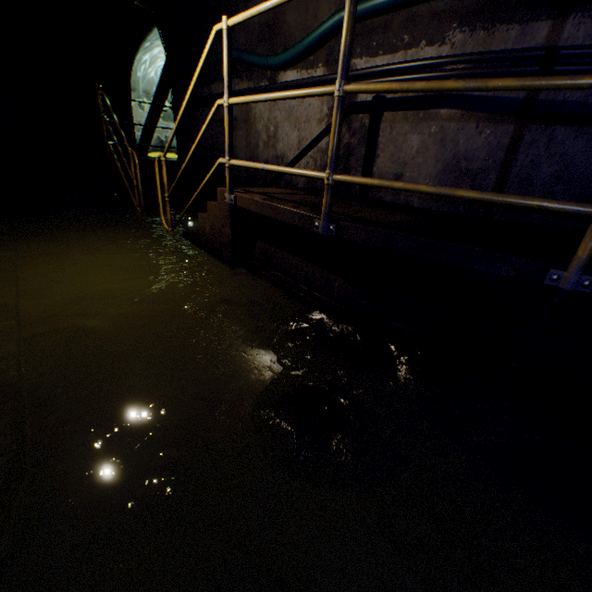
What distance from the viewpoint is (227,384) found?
1.89 m

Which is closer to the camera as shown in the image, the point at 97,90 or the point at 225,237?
the point at 225,237

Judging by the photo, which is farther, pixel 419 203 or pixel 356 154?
pixel 356 154

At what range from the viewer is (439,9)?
7.73 feet

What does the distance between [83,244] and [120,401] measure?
3341 millimetres

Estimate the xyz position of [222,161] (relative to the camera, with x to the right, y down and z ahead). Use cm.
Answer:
(-67, -123, 271)

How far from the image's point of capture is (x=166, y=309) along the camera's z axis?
2.68 metres

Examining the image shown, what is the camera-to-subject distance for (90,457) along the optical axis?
1391 millimetres

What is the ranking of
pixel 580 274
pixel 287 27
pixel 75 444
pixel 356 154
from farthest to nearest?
pixel 287 27, pixel 356 154, pixel 75 444, pixel 580 274

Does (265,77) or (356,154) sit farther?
(265,77)

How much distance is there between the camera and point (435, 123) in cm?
259

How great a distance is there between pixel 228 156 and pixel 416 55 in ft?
6.10

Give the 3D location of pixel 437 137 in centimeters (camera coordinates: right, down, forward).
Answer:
(124, -140, 261)

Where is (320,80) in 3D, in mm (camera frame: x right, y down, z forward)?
(273, -2401, 3291)

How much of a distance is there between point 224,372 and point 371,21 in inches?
134

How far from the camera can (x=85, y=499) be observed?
123 cm

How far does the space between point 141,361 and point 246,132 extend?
13.3 ft

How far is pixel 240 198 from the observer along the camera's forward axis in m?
2.71

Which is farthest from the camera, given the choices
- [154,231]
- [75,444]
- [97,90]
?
[97,90]

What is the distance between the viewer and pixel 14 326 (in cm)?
205

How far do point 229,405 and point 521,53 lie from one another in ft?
10.2

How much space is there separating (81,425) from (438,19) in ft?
12.4

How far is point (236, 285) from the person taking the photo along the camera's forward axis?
9.82ft
